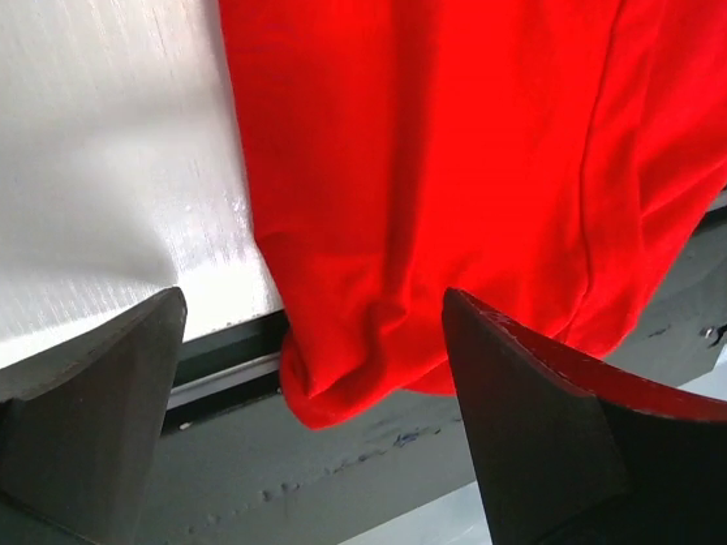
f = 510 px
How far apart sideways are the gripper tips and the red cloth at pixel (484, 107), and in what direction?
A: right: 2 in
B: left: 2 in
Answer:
A
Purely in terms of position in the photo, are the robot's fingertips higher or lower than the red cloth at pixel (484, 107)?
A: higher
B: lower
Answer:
B
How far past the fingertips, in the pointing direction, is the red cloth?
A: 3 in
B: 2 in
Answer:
B
